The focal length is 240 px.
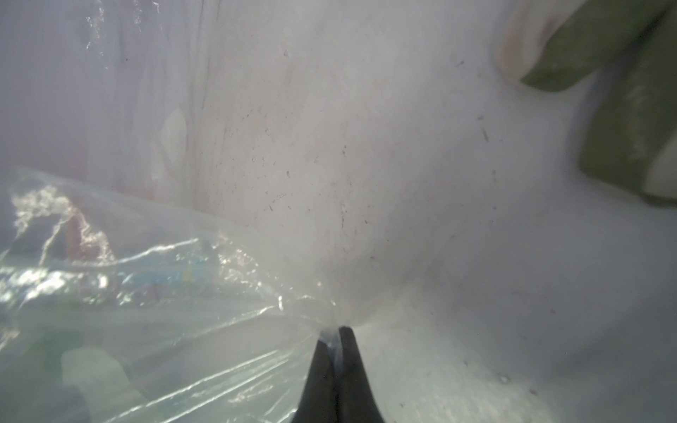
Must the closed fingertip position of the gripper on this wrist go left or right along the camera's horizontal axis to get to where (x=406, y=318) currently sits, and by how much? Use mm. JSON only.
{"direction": "right", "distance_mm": 33}

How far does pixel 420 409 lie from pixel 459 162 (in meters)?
0.10

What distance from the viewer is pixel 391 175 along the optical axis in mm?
112

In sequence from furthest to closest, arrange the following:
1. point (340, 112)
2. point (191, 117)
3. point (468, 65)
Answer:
point (191, 117), point (340, 112), point (468, 65)

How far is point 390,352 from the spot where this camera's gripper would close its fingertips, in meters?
0.04

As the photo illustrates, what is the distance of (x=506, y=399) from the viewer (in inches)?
3.41

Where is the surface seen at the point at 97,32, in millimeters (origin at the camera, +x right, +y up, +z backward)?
(-328, 224, -327)

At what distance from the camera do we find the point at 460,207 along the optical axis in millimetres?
94

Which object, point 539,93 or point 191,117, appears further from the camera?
point 191,117

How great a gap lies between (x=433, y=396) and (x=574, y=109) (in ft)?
0.37

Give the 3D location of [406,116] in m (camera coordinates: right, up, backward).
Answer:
(0.032, 0.038, -0.106)

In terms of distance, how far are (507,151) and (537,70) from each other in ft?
0.08

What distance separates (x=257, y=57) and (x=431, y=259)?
6.87 inches

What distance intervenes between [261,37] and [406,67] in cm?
12.0

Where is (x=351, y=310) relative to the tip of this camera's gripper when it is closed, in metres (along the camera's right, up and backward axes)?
(0.009, -0.002, -0.035)

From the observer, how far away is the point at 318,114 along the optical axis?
5.48 inches

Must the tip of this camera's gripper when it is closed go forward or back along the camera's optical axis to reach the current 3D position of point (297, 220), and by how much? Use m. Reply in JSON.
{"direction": "forward", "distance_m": 0.060}

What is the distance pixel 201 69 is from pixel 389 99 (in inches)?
8.49

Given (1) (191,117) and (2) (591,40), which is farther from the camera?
(1) (191,117)

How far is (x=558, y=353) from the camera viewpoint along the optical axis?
0.08 meters

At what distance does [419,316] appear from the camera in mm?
106

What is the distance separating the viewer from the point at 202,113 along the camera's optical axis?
238mm

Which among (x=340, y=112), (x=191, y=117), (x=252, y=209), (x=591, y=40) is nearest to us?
(x=591, y=40)

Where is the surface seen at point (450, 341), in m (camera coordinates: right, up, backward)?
(0.048, -0.052, -0.098)

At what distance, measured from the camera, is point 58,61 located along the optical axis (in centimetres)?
33.3

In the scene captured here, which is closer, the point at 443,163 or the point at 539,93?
the point at 539,93

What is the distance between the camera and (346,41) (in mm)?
125
